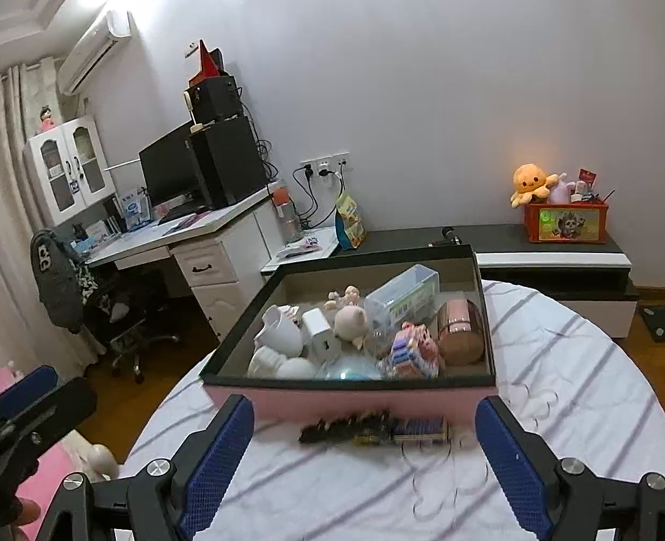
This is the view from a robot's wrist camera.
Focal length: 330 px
Prompt: Compute the norm of the vector from the rose-gold tin located at (460, 331) to the round striped table located at (370, 537).
Response: approx. 0.192 m

Prompt: distance camera the low black-and-white cabinet located at (558, 260)
Response: approx. 0.949 m

Prompt: what is distance of the rose-gold tin located at (460, 331) to the camera
Response: approx. 0.281 m

Prompt: Okay, how far behind the dark toothed hair clip located at (375, 429) does the spot at (91, 272) sit?
Response: approx. 1.448 m

Prompt: Measure how far the dark toothed hair clip located at (375, 429) and the low black-and-white cabinet located at (558, 260) are from each other.
Response: approx. 1.039 m

